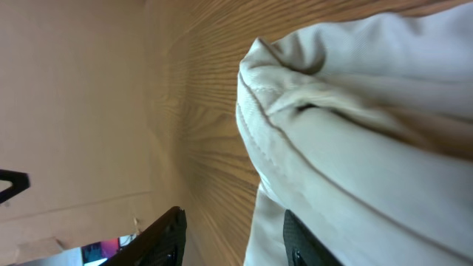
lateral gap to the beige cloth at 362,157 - 4.5 centimetres right.
